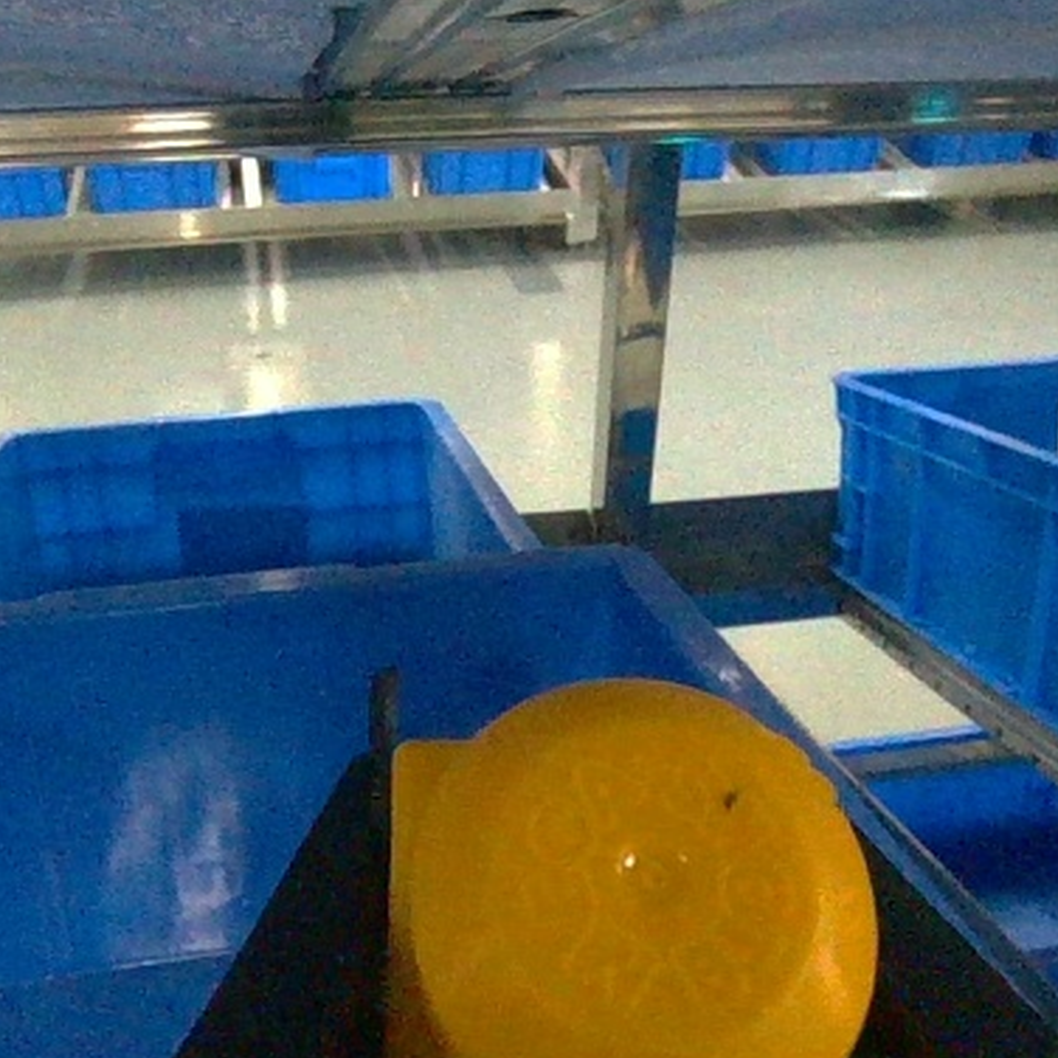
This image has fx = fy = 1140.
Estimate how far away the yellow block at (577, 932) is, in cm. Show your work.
Physical span ≈ 2.9 cm
Edge pixels: (389, 932), (876, 932)
Span in the image = 876 - 389 = 487 px
Distance from the camera = focal length × physical span / span in the image = 1140 × 2.9 / 487 = 6.8 cm
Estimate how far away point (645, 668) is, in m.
0.427
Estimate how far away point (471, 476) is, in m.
0.667
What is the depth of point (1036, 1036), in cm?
6.4
